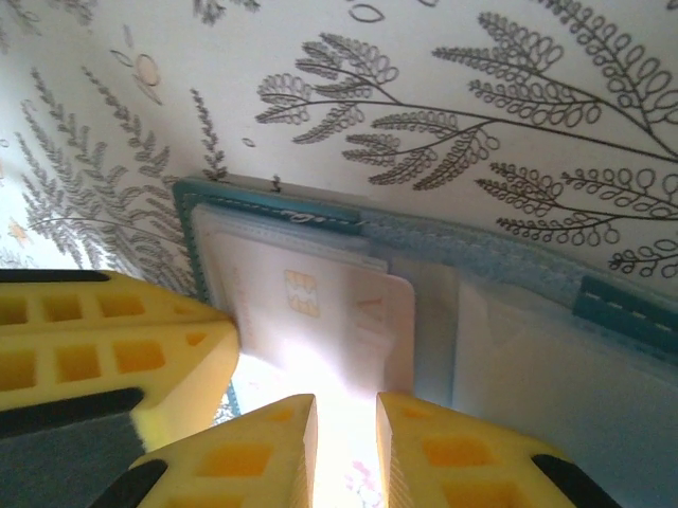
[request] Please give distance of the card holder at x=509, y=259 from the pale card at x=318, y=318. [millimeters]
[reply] 45
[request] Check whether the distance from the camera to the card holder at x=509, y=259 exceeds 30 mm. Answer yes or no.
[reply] Yes
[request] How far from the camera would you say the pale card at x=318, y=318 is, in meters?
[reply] 0.097
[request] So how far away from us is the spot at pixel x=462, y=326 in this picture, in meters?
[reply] 0.077
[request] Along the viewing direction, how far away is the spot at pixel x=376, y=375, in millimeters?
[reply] 94
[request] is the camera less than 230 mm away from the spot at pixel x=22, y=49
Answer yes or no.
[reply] Yes
